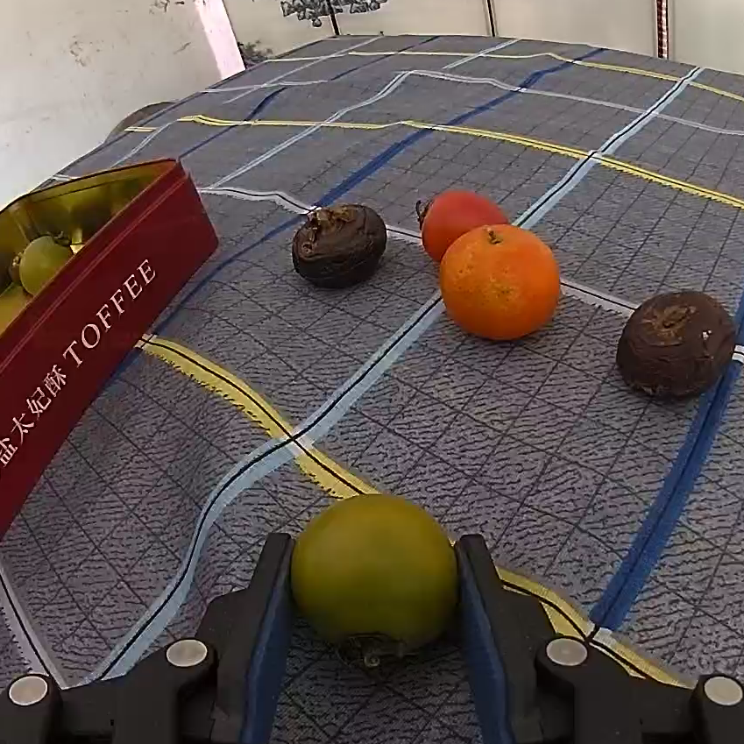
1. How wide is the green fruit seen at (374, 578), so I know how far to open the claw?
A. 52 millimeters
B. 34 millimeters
B. 34 millimeters
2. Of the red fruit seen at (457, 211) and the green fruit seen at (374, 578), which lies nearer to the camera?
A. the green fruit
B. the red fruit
A. the green fruit
